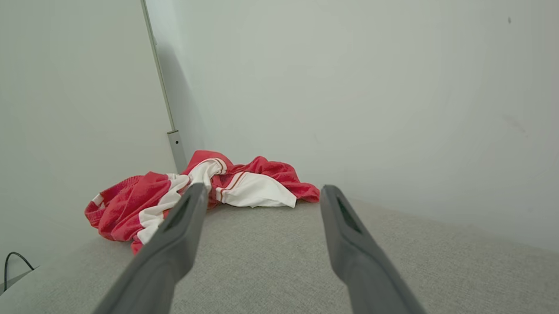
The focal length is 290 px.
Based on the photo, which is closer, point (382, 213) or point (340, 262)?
point (340, 262)

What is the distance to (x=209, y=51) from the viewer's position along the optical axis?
0.968 metres

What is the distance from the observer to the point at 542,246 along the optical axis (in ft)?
1.655

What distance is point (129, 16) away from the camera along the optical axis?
3.023 ft

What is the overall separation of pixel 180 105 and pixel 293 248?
105.4cm

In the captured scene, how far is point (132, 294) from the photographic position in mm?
68

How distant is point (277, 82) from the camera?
2.636 feet

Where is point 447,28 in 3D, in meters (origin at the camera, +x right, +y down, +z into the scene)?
(0.285, -0.218, 0.494)

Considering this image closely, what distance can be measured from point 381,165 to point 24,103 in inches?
37.89

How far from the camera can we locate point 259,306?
26.3cm

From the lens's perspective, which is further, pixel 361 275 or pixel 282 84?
pixel 282 84

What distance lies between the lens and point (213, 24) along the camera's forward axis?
903mm

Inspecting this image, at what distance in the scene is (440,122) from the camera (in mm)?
551

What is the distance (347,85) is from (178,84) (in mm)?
783

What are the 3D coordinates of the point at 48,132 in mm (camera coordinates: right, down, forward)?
(-677, -72, 812)

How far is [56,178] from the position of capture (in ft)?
2.757

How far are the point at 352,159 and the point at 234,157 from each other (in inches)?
19.58

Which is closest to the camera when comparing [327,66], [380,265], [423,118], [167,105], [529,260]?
[380,265]

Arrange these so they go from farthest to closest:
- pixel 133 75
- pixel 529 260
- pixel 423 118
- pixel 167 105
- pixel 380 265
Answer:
pixel 167 105, pixel 133 75, pixel 423 118, pixel 529 260, pixel 380 265

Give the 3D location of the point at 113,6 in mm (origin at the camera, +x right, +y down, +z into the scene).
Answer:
(-529, -480, 884)

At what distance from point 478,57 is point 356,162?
1.070ft

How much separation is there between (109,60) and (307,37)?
0.650 meters

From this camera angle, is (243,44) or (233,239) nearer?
(233,239)
